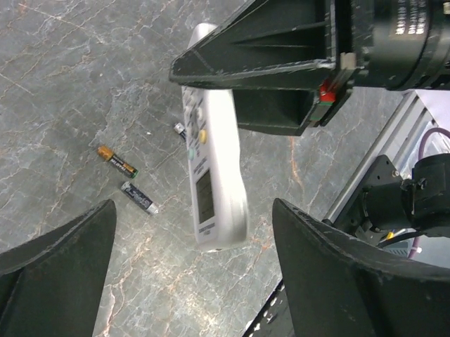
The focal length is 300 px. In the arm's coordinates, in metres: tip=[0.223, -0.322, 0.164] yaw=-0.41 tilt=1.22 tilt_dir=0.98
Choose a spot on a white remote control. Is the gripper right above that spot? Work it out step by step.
White remote control: at (220, 208)
Going straight down, the gripper lands at: (123, 233)
Error right in the picture ≈ 0.007 m
Error up in the picture ≈ -0.002 m
Picture right, in the arm's axes = (cos(yaw), sin(yaw)) = (cos(-0.41), sin(-0.41)) = (0.917, -0.399)
Picture up, in the arm's axes = (-sin(yaw), cos(yaw)) = (0.399, 0.917)
Move = error right × picture right + error up × picture up = 0.007 × (0.917, -0.399) + (-0.002) × (0.399, 0.917) = (0.006, -0.005) m
New position = tip + move = (0.223, -0.322) + (0.006, -0.005) = (0.229, -0.327) m
Distance to move = √(0.006² + (-0.005)²) = 0.008 m
Lined up (within 0.02 m)? 0.008 < 0.02, so yes
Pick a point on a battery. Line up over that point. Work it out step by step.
Battery: at (131, 191)
Going straight down, the gripper lands at: (123, 233)
Error right in the picture ≈ 0.003 m
Error up in the picture ≈ 0.039 m
Picture right, in the arm's axes = (cos(yaw), sin(yaw)) = (cos(-0.41), sin(-0.41)) = (0.917, -0.399)
Picture up, in the arm's axes = (-sin(yaw), cos(yaw)) = (0.399, 0.917)
Move = error right × picture right + error up × picture up = 0.003 × (0.917, -0.399) + 0.039 × (0.399, 0.917) = (0.018, 0.035) m
New position = tip + move = (0.223, -0.322) + (0.018, 0.035) = (0.241, -0.287) m
Distance to move = √(0.018² + 0.035²) = 0.039 m
Lined up before moving (within 0.02 m)? 0.039 ≥ 0.02, so no
